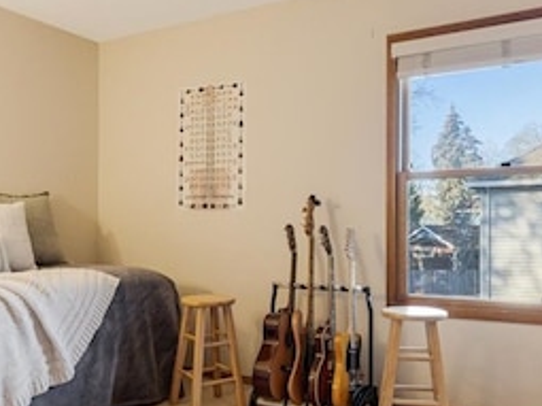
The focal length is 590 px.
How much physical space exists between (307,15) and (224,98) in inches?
28.2

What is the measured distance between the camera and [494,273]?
302 centimetres

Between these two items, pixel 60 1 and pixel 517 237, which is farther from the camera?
pixel 60 1

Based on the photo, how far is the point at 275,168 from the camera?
359 cm

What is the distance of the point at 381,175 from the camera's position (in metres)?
3.27

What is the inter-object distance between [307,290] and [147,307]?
0.92m

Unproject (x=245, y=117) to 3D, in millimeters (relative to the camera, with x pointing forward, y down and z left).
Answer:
(3703, -522, 169)

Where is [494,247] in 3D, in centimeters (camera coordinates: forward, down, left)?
(303, 24, -113)

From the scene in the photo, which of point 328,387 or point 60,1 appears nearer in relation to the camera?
point 328,387

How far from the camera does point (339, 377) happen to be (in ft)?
9.73

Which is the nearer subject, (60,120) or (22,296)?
(22,296)

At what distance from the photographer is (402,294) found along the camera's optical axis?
3.21 metres

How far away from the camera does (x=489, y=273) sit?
303 centimetres

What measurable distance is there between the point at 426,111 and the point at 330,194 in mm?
685

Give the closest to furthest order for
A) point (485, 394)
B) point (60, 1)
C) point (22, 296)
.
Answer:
point (22, 296) → point (485, 394) → point (60, 1)

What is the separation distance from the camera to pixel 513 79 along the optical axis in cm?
303

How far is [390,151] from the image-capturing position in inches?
128

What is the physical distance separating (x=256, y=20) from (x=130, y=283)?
181cm

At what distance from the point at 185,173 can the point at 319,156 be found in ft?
3.23

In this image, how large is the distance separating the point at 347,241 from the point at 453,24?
1.26m

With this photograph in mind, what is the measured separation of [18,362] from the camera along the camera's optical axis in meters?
2.29

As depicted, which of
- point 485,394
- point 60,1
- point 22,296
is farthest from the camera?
point 60,1

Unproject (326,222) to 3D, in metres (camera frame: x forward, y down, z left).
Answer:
(3.41, 0.12, -0.31)
